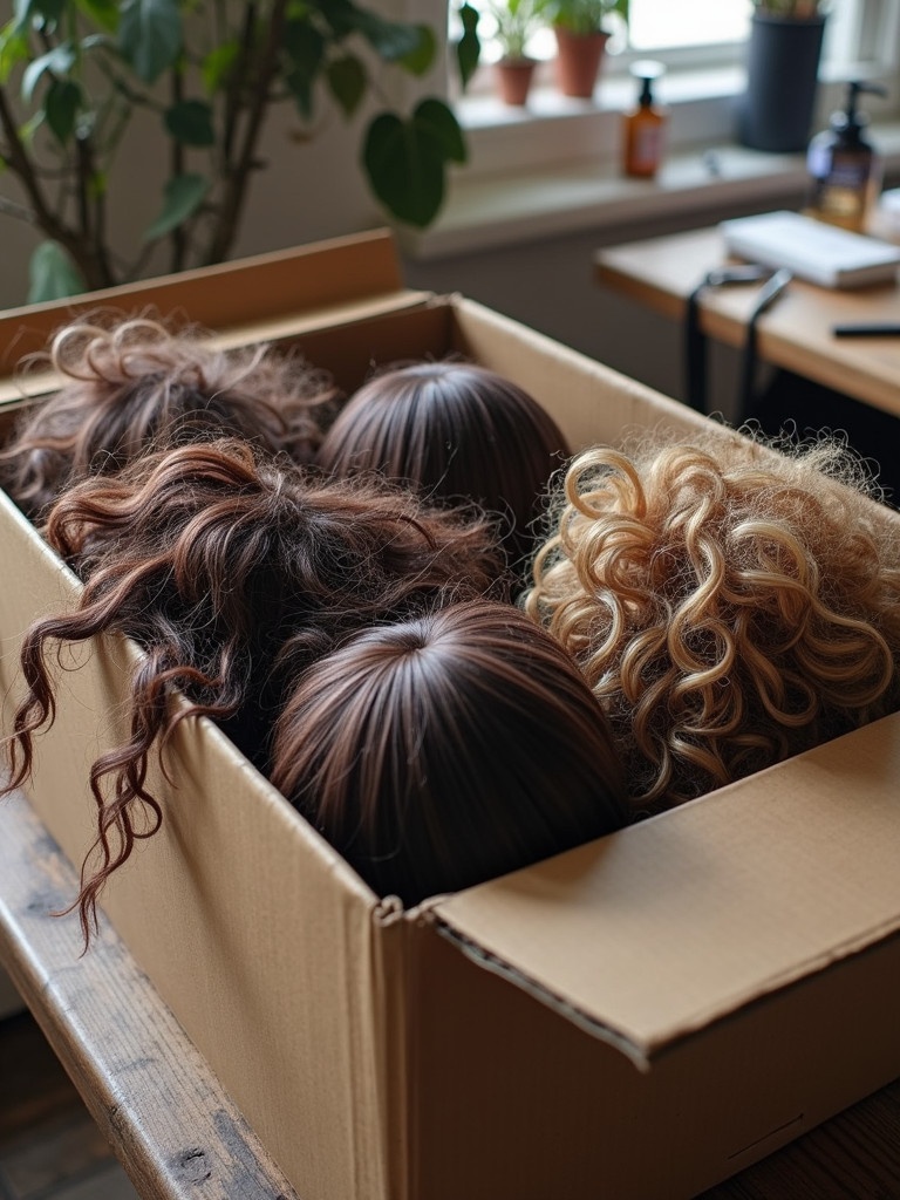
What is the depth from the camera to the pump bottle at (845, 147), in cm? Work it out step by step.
Edges: (852, 80), (843, 229)
Real size across the line of sight: about 17.5 cm
Size in the image = sqrt((852 - 843)^2 + (229 - 80)^2) = 149 px
Focal length: about 1270 px
Depth = focal length * real size / size in the image = 1270 * 17.5 / 149 = 149.2 cm
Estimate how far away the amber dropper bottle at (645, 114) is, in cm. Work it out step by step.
Edges: (649, 61), (640, 179)
Real size across the line of sight: about 16.3 cm
Size in the image = sqrt((649 - 640)^2 + (179 - 61)^2) = 118 px
Depth = focal length * real size / size in the image = 1270 * 16.3 / 118 = 175.4 cm
